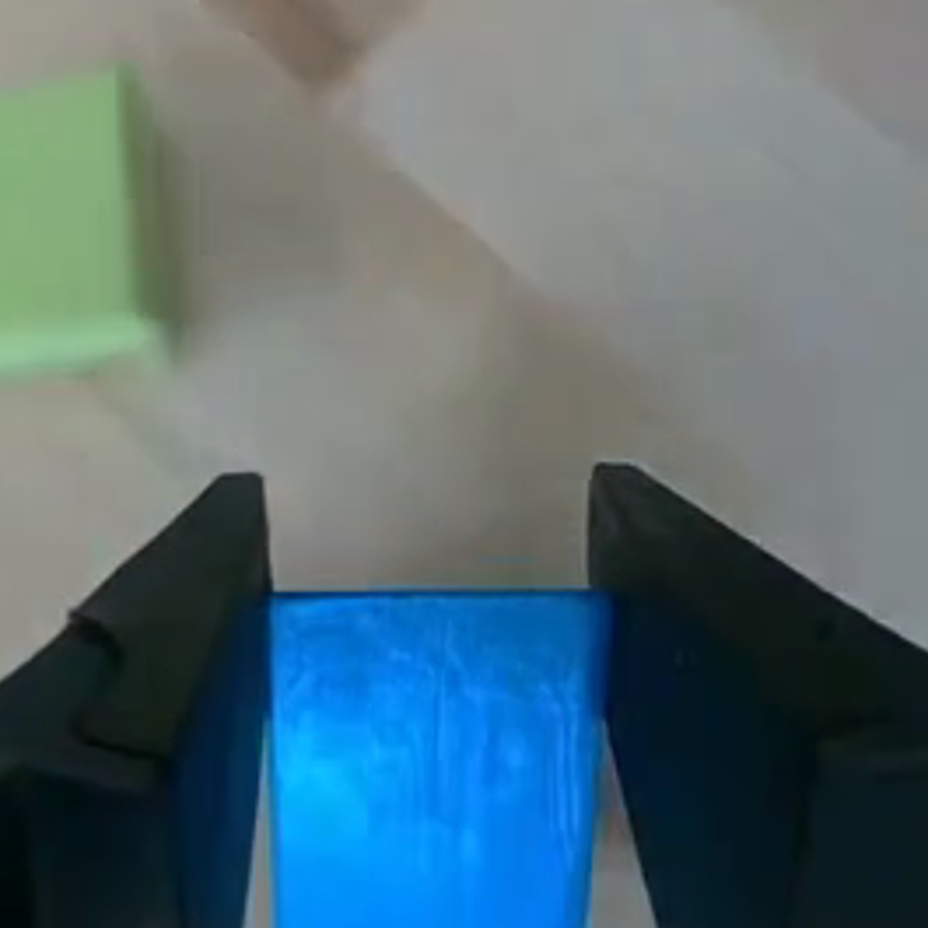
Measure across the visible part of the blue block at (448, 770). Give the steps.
Actual span ≈ 2.7 cm
Endpoints: (274, 770), (597, 770)
Span in the image = 597 − 274 = 323 px
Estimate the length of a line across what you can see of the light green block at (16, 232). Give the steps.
Actual span ≈ 3.3 cm
Endpoints: (3, 91), (29, 373)
Span in the image = √((29 − 3)² + (373 − 91)²) = 283 px
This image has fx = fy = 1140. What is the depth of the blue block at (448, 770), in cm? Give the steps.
Depth = focal length × actual span ÷ span in the image = 1140 × 2.7 ÷ 323 = 9.5 cm
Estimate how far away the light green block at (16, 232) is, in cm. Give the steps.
Depth = focal length × actual span ÷ span in the image = 1140 × 3.3 ÷ 283 = 13.3 cm
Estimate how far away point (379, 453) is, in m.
0.131
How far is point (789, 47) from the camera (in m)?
0.138
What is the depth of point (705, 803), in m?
0.075
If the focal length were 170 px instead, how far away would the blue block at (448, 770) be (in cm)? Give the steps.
Depth = focal length × actual span ÷ span in the image = 170 × 2.7 ÷ 323 = 1.4 cm
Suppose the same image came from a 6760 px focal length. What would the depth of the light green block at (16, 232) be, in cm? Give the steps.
Depth = focal length × actual span ÷ span in the image = 6760 × 3.3 ÷ 283 = 78.8 cm
